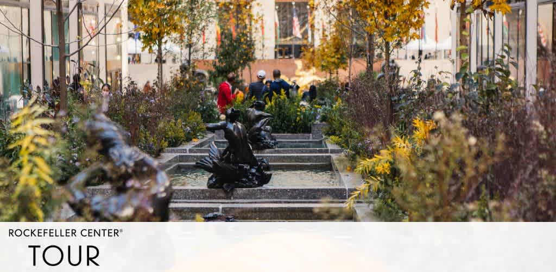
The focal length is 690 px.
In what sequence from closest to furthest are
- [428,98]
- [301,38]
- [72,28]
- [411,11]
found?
[428,98], [411,11], [72,28], [301,38]

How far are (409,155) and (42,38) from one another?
1414cm

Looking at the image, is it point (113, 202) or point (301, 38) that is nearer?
point (113, 202)

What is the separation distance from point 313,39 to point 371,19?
108ft

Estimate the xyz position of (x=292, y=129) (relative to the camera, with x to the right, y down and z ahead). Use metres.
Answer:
(0.35, -0.15, 16.25)

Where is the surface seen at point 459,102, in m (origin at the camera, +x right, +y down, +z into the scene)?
(1.80, -0.34, 6.86)

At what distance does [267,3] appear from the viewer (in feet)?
144

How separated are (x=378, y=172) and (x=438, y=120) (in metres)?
0.92

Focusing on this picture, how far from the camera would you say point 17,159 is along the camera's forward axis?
725 cm

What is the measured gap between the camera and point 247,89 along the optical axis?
26938 millimetres

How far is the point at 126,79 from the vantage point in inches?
1181

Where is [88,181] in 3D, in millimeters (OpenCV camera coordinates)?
(-2135, 516, 7777)

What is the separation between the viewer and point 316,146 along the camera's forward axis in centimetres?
1401

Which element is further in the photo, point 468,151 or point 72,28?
point 72,28

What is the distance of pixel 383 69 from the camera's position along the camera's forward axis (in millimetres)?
11766

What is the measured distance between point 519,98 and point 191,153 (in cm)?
708

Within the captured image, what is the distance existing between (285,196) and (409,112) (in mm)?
2289

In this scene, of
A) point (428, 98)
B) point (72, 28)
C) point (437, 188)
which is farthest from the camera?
point (72, 28)

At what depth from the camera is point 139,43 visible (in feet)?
126

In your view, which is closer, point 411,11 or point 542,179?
point 542,179

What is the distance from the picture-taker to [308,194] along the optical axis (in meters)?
8.00

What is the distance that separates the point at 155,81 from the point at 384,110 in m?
6.47

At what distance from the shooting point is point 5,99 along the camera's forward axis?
13.6 metres
